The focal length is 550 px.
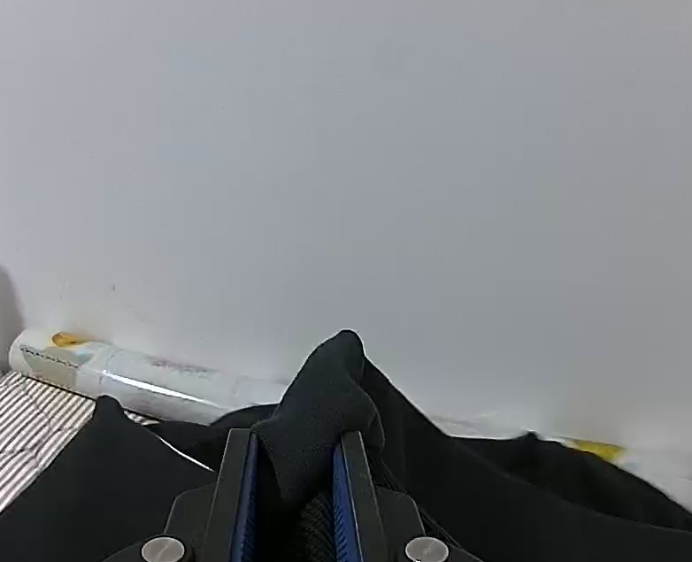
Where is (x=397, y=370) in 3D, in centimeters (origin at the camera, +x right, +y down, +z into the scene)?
(4.6, 7.9, 47.5)

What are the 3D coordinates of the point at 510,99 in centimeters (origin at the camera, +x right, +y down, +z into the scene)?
(12.5, -13.6, 37.9)

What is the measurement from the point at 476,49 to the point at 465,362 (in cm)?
25.9

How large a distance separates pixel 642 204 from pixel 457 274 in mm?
167

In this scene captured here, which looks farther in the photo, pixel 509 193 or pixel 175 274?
pixel 175 274

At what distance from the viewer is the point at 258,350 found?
49.0cm

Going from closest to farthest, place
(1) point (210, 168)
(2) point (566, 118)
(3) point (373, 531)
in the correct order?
(3) point (373, 531) < (2) point (566, 118) < (1) point (210, 168)

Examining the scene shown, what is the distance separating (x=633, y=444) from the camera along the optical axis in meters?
0.457

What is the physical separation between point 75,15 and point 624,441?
64.1cm

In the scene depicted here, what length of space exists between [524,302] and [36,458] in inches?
17.54

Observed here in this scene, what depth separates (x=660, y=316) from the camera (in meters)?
0.417

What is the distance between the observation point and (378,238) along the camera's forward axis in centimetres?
43.7

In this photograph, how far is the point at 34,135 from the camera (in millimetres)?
445

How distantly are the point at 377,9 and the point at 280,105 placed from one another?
10.7 centimetres

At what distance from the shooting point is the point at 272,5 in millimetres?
378

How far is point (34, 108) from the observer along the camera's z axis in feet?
1.421

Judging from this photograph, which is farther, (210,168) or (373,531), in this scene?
(210,168)

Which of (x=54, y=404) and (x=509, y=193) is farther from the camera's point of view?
(x=54, y=404)

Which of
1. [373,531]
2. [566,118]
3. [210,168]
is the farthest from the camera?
[210,168]

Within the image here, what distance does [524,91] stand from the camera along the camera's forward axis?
37.5 centimetres

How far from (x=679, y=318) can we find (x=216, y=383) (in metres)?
0.428

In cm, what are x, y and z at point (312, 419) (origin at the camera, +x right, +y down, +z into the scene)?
(-0.7, 3.2, 12.2)

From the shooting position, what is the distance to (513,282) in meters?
0.431
